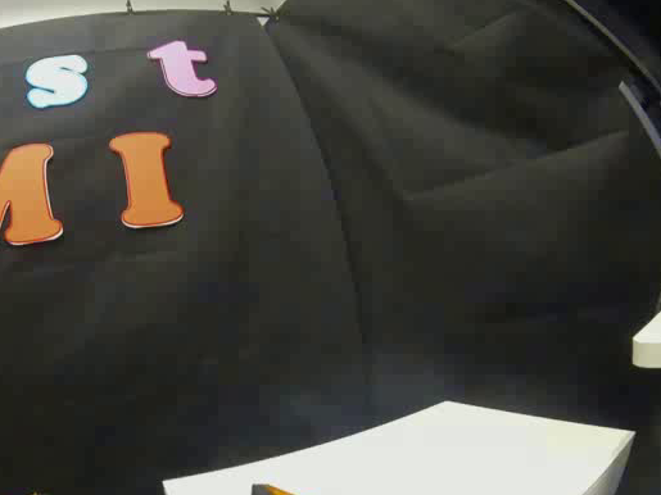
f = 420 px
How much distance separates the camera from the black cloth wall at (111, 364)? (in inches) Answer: 40.0 in
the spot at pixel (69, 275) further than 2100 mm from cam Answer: no
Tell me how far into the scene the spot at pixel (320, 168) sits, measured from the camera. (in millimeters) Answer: 1396 mm
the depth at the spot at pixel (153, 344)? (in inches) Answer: 42.6 in
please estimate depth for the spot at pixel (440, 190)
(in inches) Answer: 45.6 in
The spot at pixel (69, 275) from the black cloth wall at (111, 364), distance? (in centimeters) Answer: 32.5 cm
